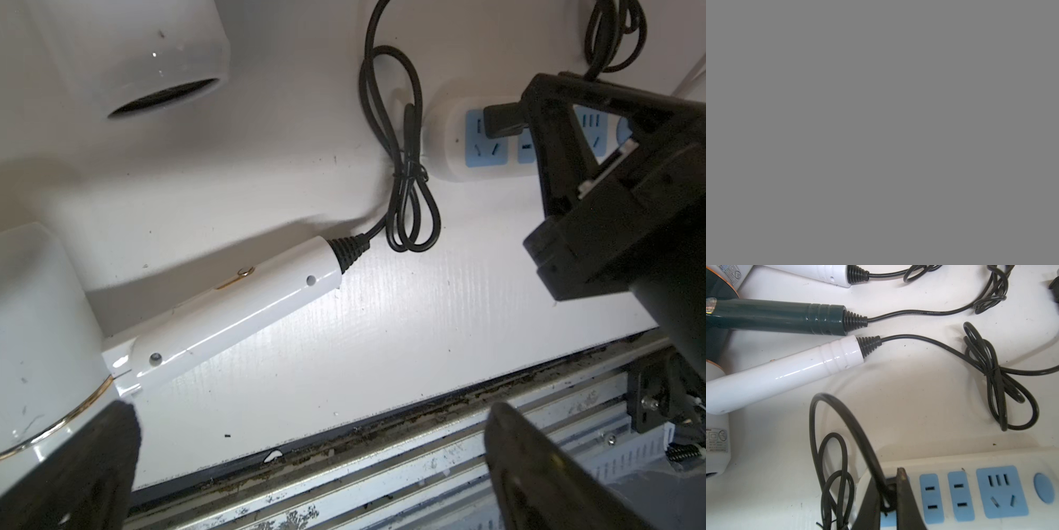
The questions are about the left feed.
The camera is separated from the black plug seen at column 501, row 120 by 23 cm.
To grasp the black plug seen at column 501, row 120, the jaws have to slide right.
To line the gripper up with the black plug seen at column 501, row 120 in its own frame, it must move 4 cm up.
